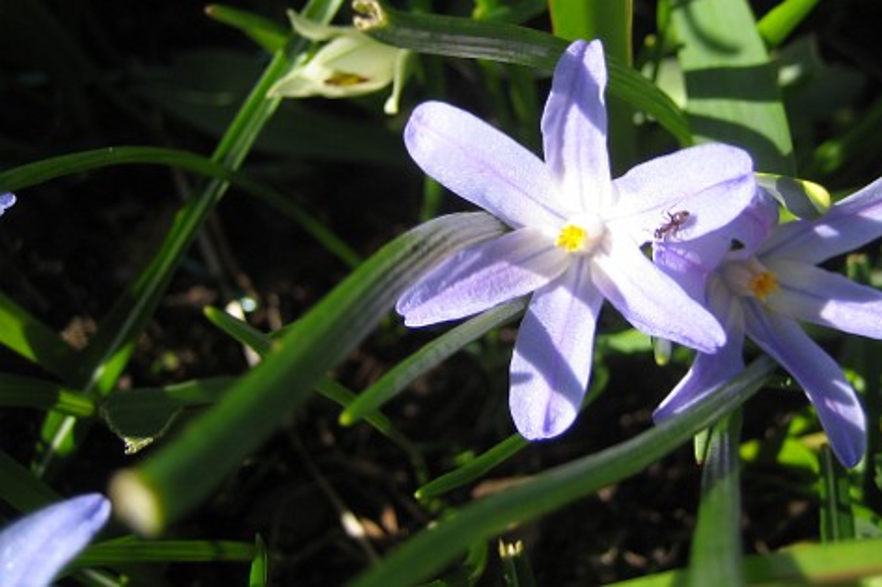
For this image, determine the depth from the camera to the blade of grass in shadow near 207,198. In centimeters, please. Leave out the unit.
20.8
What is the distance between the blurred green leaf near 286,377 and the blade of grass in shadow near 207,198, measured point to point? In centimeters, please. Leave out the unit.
7.3
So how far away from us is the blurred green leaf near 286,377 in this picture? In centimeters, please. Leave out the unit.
13.8
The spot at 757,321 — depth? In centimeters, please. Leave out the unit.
18.3
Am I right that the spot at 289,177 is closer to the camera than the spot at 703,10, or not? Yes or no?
no
